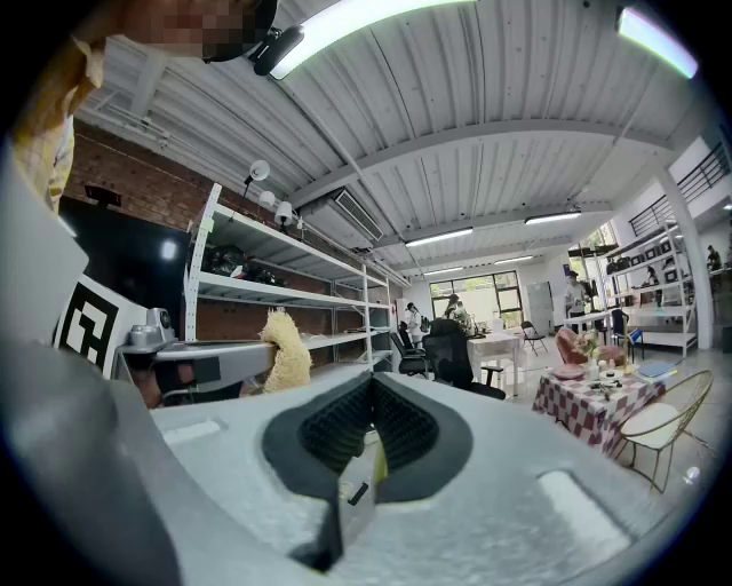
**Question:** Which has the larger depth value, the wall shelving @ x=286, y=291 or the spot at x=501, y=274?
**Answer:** The spot at x=501, y=274

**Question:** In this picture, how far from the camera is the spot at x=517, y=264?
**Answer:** 4.74 metres

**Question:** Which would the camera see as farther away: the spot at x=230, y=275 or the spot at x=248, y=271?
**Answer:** The spot at x=248, y=271

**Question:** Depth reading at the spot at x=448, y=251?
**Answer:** 4.66 metres

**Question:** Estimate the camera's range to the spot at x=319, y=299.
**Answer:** 1.57 metres

